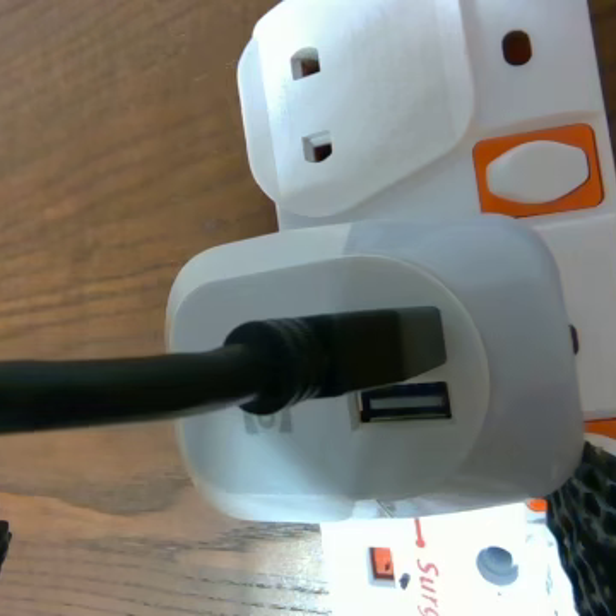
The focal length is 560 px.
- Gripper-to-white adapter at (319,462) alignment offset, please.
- 11 mm to the right and 12 mm up
